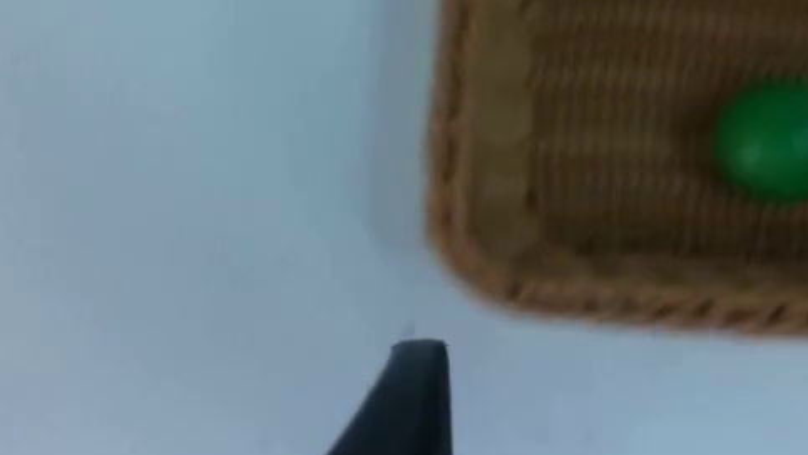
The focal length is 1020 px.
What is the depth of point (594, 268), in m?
0.33
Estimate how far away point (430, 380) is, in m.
0.10
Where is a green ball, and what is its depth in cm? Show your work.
Pixel: (782, 134)
Edges: (784, 82), (784, 201)
Apparent size = 201 − 82 = 119 px
Real size ≈ 4.0 cm
Distance from the camera = focal length × real size / apparent size = 1020 × 4.0 / 119 = 34.3 cm
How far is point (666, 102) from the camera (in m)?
0.37
